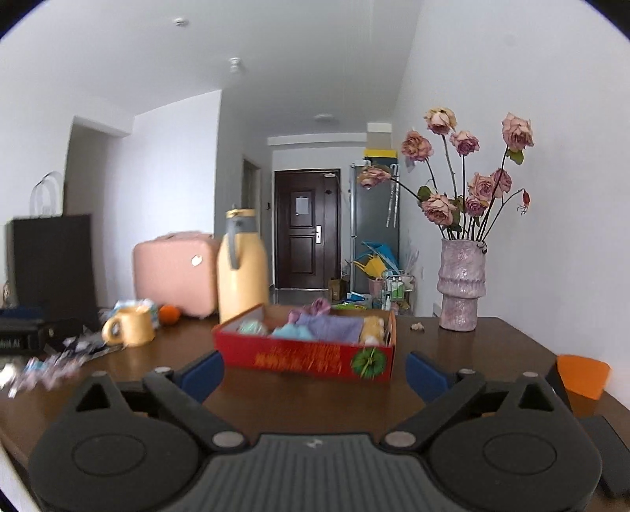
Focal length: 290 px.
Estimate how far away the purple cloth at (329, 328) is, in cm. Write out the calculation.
Physical size ≈ 11.1 cm
Edge pixels: (306, 326), (361, 331)
Apparent size = √((361 - 306)² + (331 - 326)²) = 55 px
Distance = focal length × physical size / apparent size = 290 × 11.1 / 55 = 58.5 cm
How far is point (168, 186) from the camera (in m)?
2.937
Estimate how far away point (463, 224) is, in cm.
66.9
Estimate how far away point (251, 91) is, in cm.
283.8
